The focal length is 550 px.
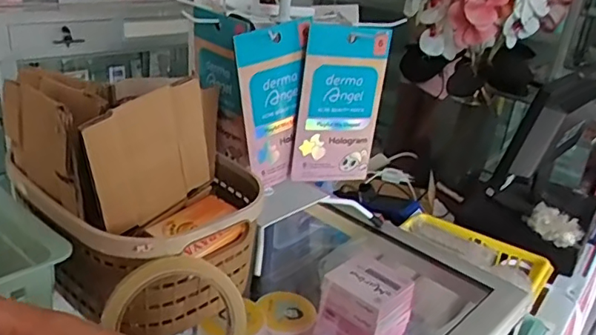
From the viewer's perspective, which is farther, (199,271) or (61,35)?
(61,35)

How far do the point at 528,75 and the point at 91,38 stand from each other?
1.35m

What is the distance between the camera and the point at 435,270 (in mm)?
574

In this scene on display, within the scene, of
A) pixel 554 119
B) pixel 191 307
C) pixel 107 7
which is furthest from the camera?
pixel 107 7

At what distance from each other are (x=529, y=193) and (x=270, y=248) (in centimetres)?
58.4

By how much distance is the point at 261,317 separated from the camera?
683 millimetres

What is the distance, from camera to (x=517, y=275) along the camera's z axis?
0.81m

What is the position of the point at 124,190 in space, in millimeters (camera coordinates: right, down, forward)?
(-125, 17, 399)

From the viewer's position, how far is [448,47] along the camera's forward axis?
1211 mm

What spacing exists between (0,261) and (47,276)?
11.2 cm

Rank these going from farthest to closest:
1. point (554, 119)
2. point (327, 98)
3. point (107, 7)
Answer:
point (107, 7)
point (554, 119)
point (327, 98)

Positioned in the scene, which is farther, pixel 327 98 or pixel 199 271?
pixel 327 98

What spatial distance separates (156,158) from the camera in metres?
0.41

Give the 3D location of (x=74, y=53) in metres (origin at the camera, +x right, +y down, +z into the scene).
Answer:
(-0.717, -0.365, 1.769)

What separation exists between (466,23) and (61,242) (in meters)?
0.96

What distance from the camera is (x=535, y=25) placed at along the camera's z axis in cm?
114.8

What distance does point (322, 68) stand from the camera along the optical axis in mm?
471

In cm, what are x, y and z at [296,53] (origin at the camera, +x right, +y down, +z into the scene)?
(-0.2, -9.7, 47.2)

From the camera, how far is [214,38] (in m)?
0.47

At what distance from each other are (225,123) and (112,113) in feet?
0.47

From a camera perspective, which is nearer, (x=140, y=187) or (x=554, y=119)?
(x=140, y=187)

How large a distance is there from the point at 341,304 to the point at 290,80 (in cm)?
26.4

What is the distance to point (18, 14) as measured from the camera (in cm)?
169.1
